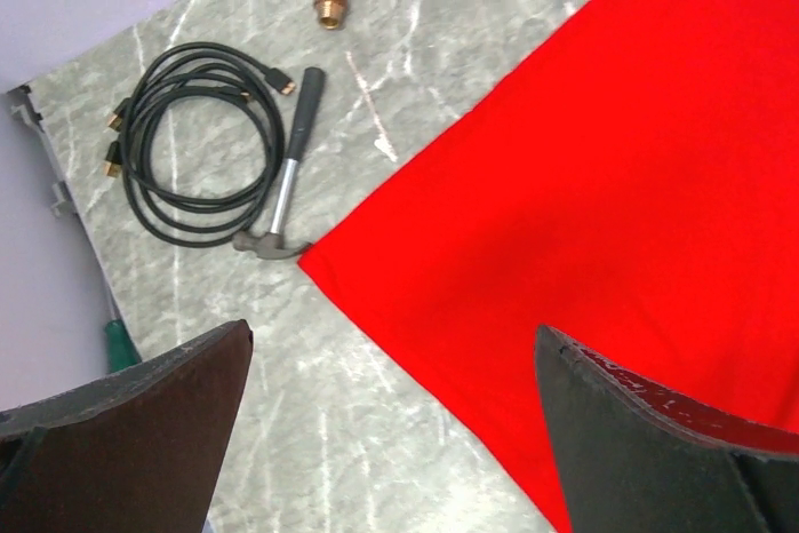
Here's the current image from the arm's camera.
(1) Which way should I jog the tool to line it up with the garment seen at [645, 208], left or right?
Solution: From what I can see, right.
(2) the depth at the garment?
Solution: Around 0.392 m.
